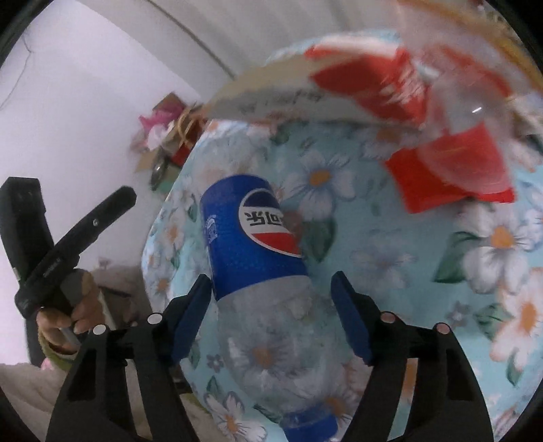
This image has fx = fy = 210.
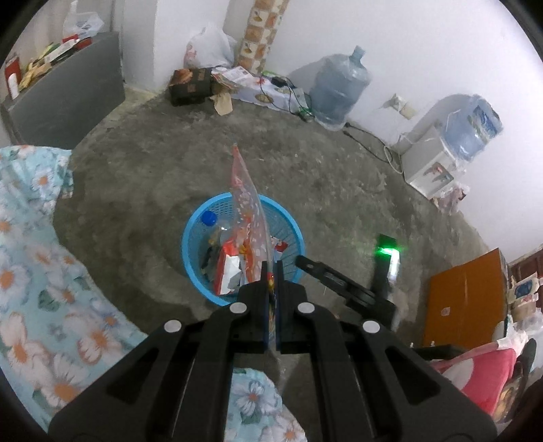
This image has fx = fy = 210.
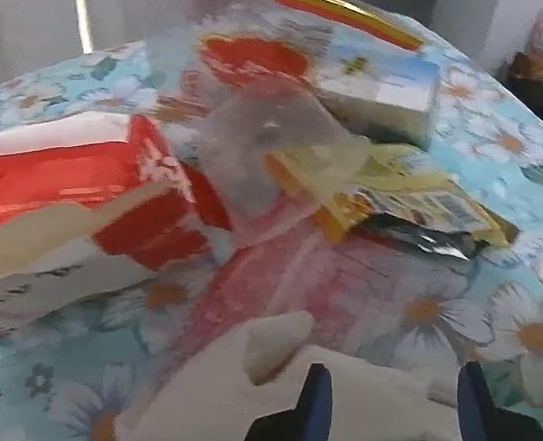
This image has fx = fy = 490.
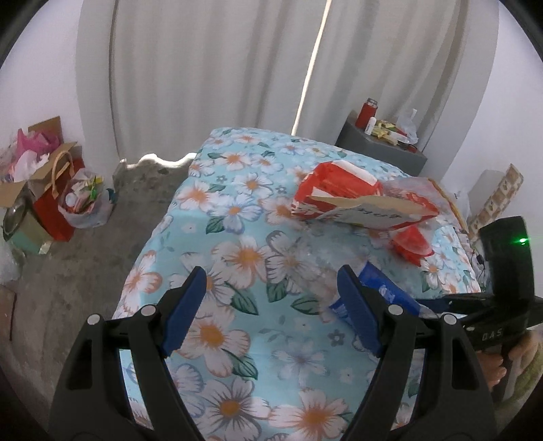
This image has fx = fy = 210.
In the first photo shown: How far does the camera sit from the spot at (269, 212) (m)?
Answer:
0.128
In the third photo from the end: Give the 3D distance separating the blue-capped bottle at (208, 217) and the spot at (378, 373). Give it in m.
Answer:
0.413
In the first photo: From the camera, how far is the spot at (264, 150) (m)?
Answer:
0.227
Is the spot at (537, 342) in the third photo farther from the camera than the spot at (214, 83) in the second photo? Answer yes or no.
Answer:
no
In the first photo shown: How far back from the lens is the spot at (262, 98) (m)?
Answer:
0.131
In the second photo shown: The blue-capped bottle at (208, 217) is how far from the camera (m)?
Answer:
0.421
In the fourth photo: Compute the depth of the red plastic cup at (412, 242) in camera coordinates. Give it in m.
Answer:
0.280
